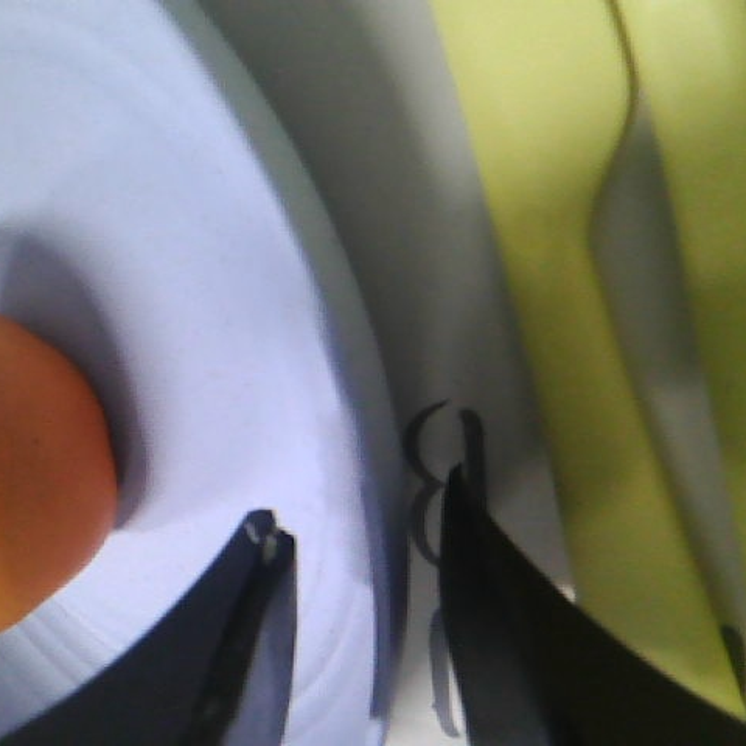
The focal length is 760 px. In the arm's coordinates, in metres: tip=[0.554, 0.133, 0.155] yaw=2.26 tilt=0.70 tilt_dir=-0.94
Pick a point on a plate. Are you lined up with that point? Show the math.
Plate: at (78, 170)
Where the gripper would land if it went straight down: (384, 552)
Error right in the picture ≈ -0.082 m
Error up in the picture ≈ 0.055 m
Picture right, in the arm's axes = (cos(yaw), sin(yaw)) = (cos(2.26), sin(2.26)) = (-0.636, 0.772)
Picture up, in the arm's axes = (-sin(yaw), cos(yaw)) = (-0.772, -0.636)
Move = error right · picture right + error up · picture up = -0.082 · (-0.636, 0.772) + 0.055 · (-0.772, -0.636) = (0.010, -0.098) m
New position = tip + move = (0.554, 0.133) + (0.010, -0.098) = (0.564, 0.035) m
Length of the move = √(0.010² + (-0.098)²) = 0.099 m
Lined up (within 0.02 m)? 0.099 ≥ 0.02, so no
